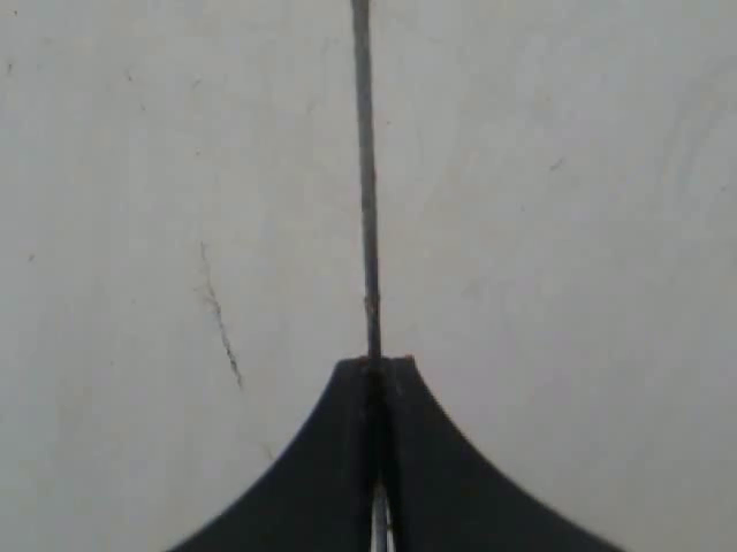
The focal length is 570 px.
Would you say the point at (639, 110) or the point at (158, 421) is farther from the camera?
the point at (158, 421)
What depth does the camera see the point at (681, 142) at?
roughly 0.159 metres
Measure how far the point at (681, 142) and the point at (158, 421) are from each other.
roughly 0.235 metres
